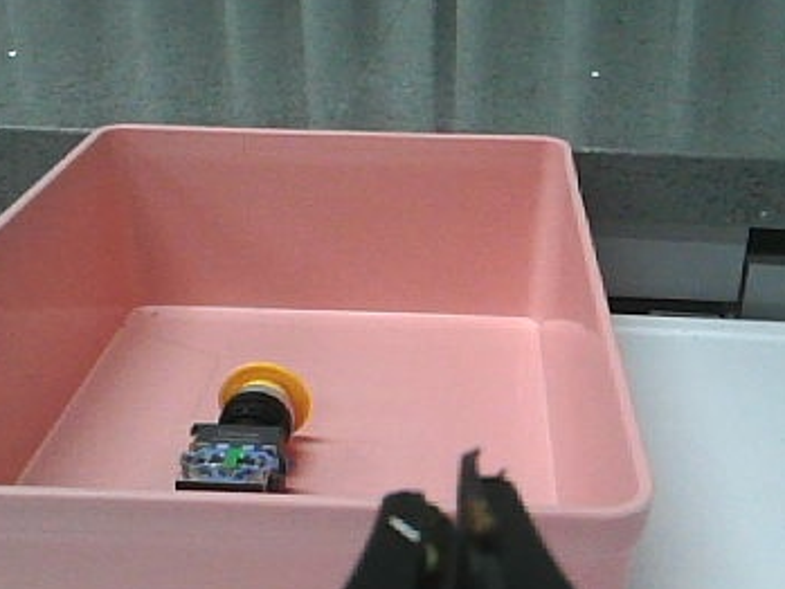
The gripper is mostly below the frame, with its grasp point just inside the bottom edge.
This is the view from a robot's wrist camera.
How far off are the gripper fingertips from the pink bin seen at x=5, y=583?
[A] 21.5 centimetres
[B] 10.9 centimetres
A
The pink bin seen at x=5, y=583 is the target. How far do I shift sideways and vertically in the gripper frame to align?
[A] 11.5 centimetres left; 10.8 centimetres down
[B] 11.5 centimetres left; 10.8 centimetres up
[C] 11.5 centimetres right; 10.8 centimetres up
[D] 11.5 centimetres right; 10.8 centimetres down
A
